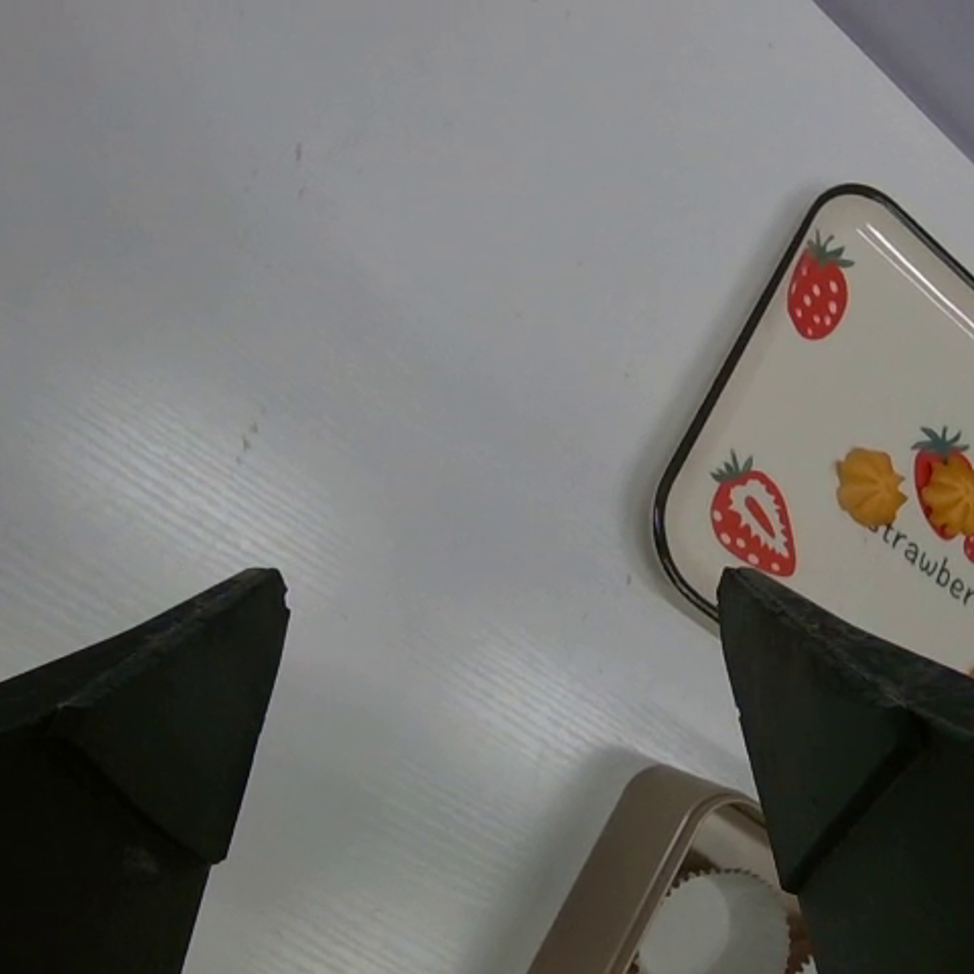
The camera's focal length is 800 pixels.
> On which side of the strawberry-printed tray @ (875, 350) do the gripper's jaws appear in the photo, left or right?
Left
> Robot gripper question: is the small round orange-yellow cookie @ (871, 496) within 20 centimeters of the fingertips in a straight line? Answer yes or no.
No
